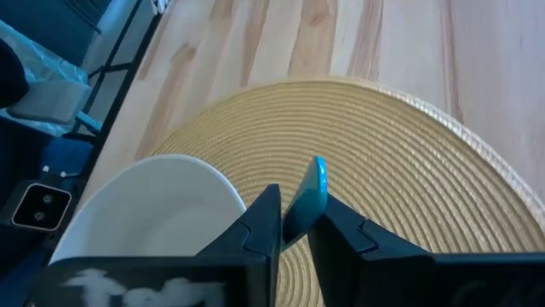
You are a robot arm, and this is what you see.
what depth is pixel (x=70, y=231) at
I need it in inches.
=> Looks like 8 inches.
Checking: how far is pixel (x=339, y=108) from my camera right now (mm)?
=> The camera is 237 millimetres from pixel (x=339, y=108).
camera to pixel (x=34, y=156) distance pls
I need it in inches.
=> Looks like 25 inches.
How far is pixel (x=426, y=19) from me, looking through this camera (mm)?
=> Around 244 millimetres.
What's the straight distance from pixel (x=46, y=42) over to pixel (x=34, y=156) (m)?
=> My estimate is 1.93 metres.
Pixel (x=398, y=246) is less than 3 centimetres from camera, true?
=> No
